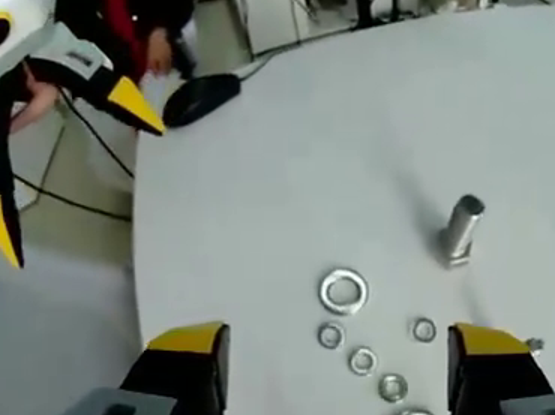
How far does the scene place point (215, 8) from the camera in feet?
9.132

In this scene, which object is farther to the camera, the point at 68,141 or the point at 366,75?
the point at 68,141

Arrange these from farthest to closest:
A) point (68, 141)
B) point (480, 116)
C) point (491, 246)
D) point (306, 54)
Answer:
point (68, 141) → point (306, 54) → point (480, 116) → point (491, 246)

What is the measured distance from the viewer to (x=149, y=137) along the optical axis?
399 mm

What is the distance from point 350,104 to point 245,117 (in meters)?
0.124

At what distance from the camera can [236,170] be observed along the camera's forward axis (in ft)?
1.061

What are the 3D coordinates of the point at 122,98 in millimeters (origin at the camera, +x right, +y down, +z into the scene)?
(-109, -73, 192)

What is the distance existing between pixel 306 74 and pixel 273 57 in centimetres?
7.7

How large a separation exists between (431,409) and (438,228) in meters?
0.143

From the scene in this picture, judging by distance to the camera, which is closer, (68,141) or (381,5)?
(381,5)

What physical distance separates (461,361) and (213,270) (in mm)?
221

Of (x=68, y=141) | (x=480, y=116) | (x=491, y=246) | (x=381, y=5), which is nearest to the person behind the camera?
(x=491, y=246)

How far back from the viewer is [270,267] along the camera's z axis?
25.5cm

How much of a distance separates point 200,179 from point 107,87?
0.154 m

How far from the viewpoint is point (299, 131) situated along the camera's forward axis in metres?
0.332

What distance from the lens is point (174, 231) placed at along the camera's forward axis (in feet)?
0.986

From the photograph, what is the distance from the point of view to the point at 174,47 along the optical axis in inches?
42.12

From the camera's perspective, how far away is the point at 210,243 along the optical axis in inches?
11.12

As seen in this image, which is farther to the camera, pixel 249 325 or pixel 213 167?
pixel 213 167

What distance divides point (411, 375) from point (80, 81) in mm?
307

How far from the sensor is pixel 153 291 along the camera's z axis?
0.887 ft

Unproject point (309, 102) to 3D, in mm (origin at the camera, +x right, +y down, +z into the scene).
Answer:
(36, -122, 354)

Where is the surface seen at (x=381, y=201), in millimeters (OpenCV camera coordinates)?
(88, -5, 261)
